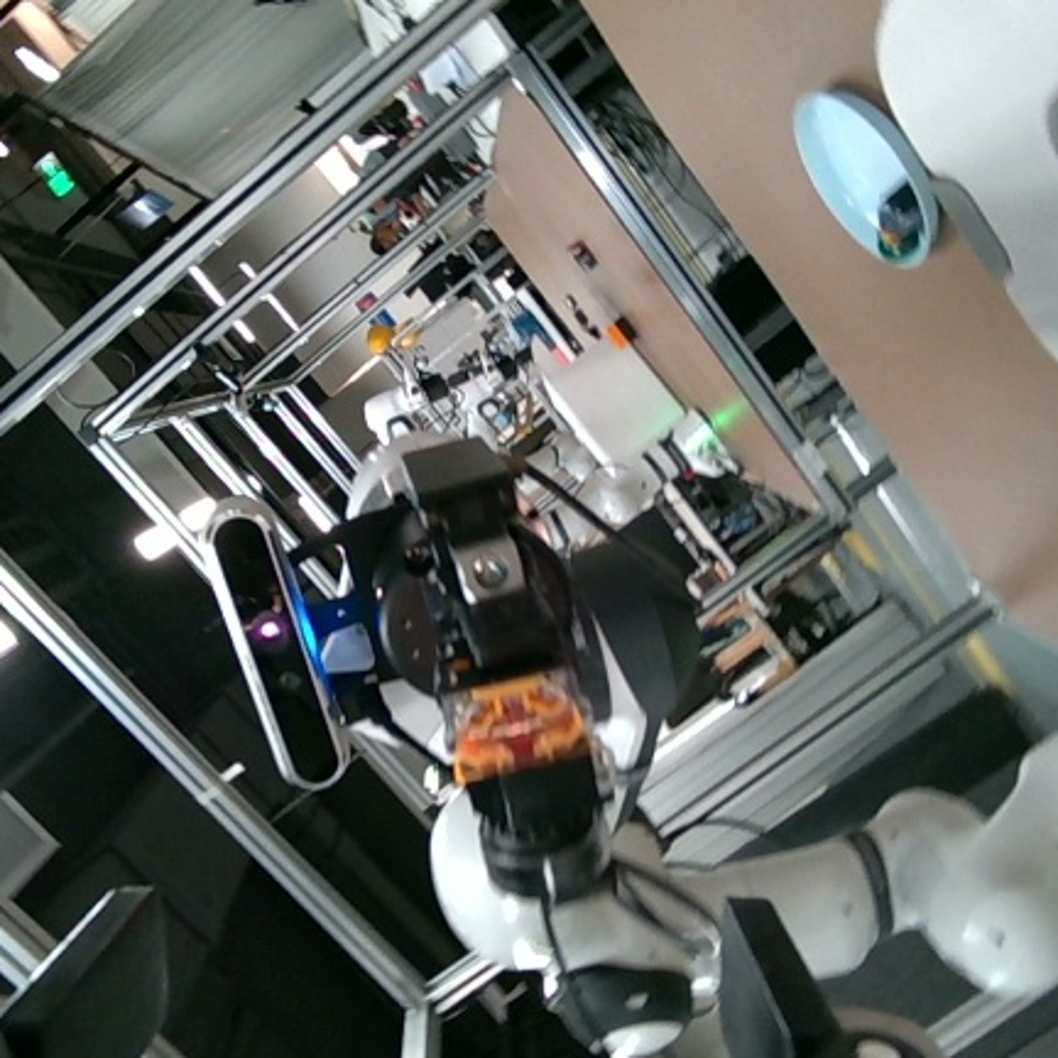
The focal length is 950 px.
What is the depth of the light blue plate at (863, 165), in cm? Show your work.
Physical span ≈ 17.9 cm
Opposite edges: (813, 93), (923, 258)
Span in the image = √((923 - 813)² + (258 - 93)²) = 198 px
Distance = focal length × physical span / span in the image = 950 × 17.9 / 198 = 85.9 cm
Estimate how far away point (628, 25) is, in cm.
118.9
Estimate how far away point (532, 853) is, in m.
0.39
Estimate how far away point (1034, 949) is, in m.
0.71
